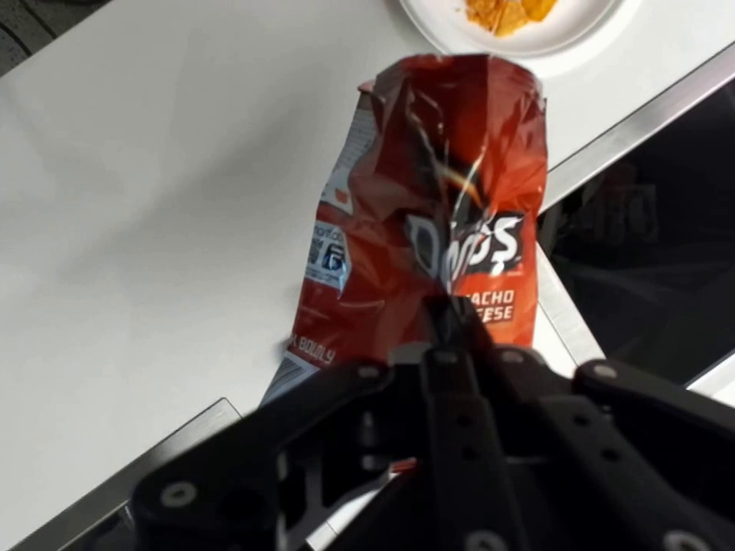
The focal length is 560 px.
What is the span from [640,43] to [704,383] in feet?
0.71

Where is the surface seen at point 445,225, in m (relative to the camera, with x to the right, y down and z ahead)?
(0.021, -0.014, 0.157)

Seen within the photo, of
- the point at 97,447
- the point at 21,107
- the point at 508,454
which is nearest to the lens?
the point at 508,454

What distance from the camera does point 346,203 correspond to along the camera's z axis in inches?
6.97

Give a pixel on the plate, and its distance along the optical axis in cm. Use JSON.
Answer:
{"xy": [594, 30], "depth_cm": 31.0}

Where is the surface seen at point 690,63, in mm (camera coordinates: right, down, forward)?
(186, -122, 334)

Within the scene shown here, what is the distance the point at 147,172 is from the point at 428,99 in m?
0.19

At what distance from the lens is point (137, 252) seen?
29.9 centimetres

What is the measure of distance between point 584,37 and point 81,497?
382 mm

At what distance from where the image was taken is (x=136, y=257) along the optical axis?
11.77 inches

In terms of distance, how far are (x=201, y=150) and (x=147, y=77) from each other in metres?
0.04

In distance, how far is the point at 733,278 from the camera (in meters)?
0.38

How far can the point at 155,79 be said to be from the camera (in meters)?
0.29

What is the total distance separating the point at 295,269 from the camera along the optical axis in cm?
31.5

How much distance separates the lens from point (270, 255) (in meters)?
0.31

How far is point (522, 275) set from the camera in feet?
0.58

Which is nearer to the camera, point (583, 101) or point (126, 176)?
point (126, 176)

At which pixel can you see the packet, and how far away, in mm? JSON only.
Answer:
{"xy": [376, 298], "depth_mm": 173}

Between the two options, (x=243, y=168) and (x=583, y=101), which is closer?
(x=243, y=168)
